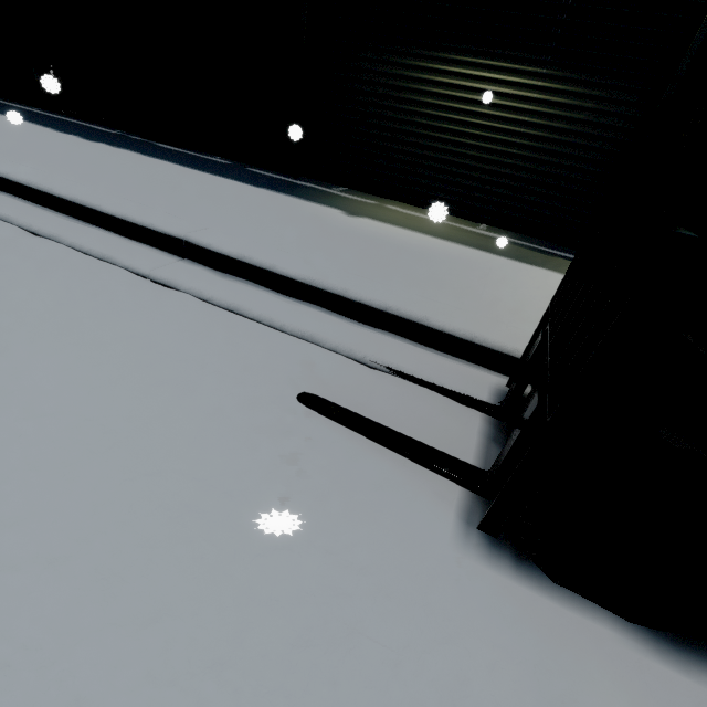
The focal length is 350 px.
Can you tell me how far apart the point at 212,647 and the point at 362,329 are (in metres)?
1.97

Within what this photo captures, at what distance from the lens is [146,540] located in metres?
1.28

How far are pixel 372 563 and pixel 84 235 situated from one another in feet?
11.8

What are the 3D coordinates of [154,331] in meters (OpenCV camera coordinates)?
(-1.31, -0.14, 2.32)

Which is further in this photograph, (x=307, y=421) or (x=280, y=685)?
(x=307, y=421)

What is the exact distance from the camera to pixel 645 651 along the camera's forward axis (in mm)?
1261

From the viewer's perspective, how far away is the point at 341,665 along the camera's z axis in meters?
1.09

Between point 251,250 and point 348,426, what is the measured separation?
190 cm

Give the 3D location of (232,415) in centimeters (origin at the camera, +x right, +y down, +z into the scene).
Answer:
(-63, 32, 184)

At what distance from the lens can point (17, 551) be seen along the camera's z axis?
1180mm

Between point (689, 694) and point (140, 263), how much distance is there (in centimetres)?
388

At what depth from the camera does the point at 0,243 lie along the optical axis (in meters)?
2.95

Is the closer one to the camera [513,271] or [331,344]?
[331,344]

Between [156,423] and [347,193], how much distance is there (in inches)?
212

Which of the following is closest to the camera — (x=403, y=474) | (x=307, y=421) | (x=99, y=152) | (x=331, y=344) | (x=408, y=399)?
(x=403, y=474)

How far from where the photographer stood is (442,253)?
4.03m

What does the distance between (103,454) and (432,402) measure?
5.67ft

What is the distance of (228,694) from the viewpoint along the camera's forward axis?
991 millimetres

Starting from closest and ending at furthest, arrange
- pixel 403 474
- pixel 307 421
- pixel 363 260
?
pixel 403 474, pixel 307 421, pixel 363 260

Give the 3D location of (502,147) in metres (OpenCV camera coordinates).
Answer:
(2.24, -3.11, 5.33)

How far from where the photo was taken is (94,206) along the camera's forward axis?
3305mm

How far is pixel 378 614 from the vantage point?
1.22 meters

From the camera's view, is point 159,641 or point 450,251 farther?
point 450,251
